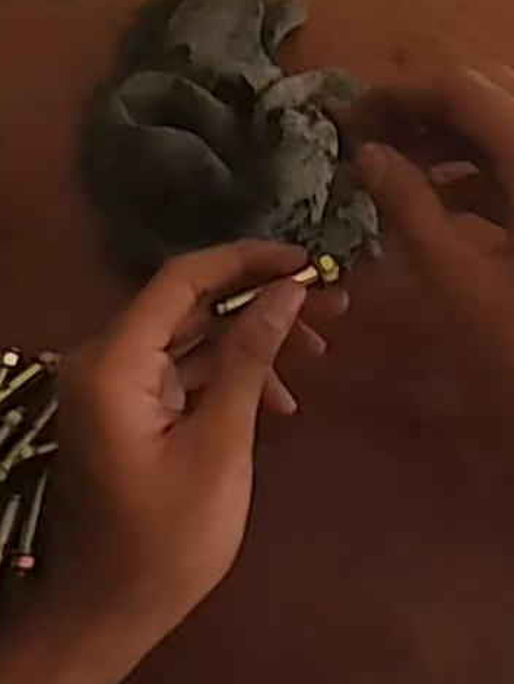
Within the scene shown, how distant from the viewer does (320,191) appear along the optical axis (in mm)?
425

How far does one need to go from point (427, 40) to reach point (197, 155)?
0.15 meters

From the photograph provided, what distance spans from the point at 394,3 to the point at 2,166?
0.691 ft

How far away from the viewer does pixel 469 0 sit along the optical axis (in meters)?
0.49

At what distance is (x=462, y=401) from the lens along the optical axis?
0.42 meters

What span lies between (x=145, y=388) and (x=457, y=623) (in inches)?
6.20

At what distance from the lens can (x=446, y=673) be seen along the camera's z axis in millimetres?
388

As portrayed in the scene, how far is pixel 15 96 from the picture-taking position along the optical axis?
0.46 meters

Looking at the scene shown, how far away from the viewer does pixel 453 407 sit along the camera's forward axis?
415 millimetres

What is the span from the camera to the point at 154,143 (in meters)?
0.40

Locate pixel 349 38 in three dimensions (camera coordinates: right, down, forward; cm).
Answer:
(4.6, -15.0, 48.2)

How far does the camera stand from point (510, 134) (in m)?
0.30

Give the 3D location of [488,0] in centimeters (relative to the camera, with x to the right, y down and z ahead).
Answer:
(11.6, -17.2, 49.3)

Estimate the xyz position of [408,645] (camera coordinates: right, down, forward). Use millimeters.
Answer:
(57, 114, 389)

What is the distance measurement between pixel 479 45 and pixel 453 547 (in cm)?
24.4

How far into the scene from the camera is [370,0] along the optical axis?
19.32 inches

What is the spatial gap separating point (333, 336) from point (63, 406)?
0.398 ft

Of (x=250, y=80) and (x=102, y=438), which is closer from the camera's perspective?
(x=102, y=438)

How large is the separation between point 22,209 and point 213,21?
122 millimetres
